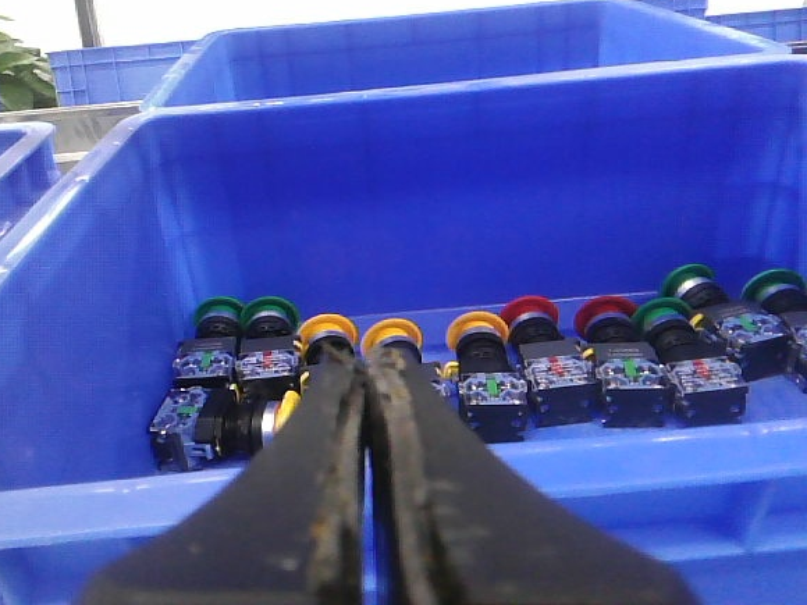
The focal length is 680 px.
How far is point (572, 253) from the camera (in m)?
0.467
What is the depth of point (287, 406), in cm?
35.8
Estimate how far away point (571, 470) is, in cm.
14.4
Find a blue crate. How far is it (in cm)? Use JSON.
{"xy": [546, 38], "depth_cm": 72.6}
